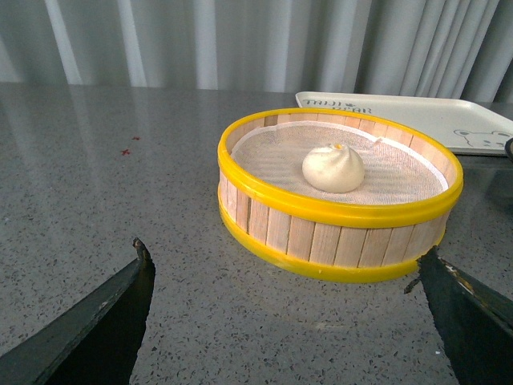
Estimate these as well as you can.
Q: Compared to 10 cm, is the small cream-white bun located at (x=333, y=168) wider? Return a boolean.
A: False
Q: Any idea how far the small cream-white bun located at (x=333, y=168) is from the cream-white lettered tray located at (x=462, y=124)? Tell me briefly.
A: Straight line: 45.7 cm.
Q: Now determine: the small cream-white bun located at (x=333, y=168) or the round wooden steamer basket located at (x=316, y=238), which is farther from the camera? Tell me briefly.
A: The small cream-white bun is deeper.
